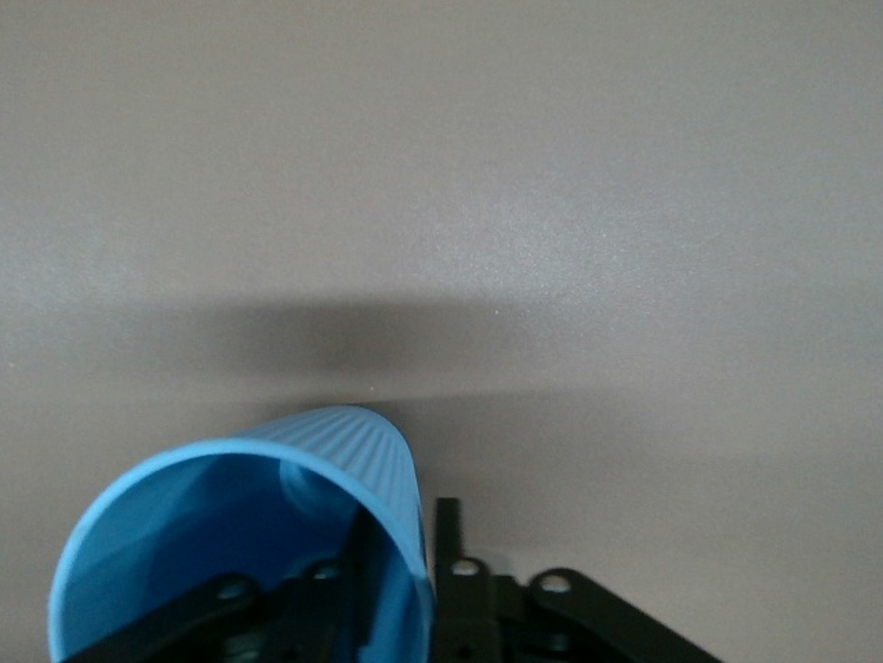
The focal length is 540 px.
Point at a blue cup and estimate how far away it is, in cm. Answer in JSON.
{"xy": [262, 503], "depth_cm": 20.1}
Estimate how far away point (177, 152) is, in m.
0.204
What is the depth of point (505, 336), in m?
0.207
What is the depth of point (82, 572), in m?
0.119
